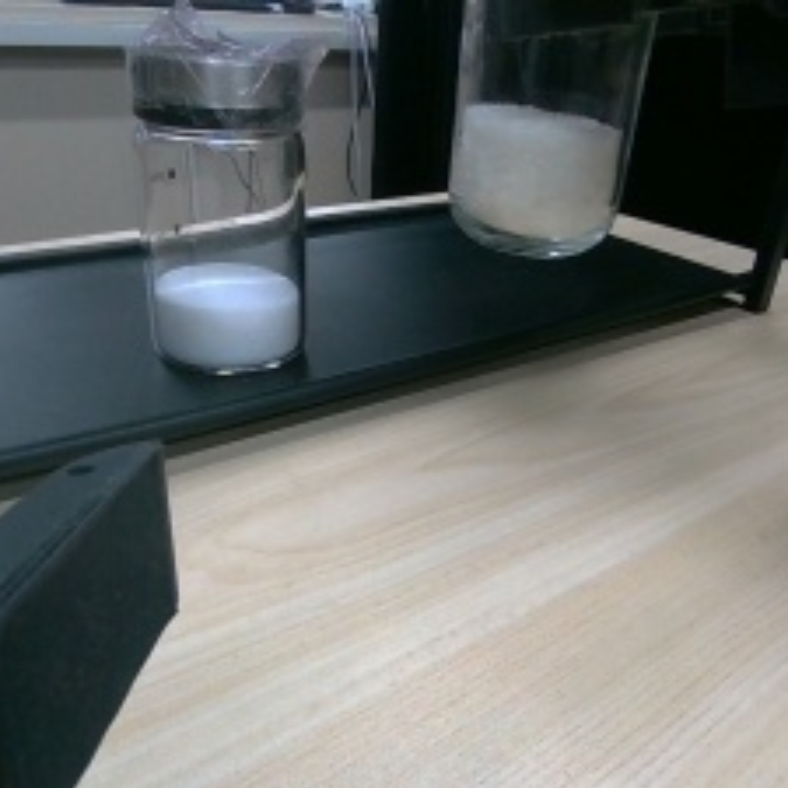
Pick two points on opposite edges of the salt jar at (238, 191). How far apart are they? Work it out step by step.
Physical size ≈ 5.4 cm
Opposite edges: (142, 185), (303, 196)
Size in the image = √((303 - 142)² + (196 - 185)²) = 161 px
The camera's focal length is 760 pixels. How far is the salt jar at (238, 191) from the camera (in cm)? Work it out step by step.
Distance = focal length · physical size / size in the image = 760 · 5.4 / 161 = 25.5 cm
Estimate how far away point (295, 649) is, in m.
0.177
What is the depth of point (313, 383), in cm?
26.8
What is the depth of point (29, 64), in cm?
139.6
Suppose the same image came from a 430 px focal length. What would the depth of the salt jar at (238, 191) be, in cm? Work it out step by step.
Distance = focal length · physical size / size in the image = 430 · 5.4 / 161 = 14.4 cm
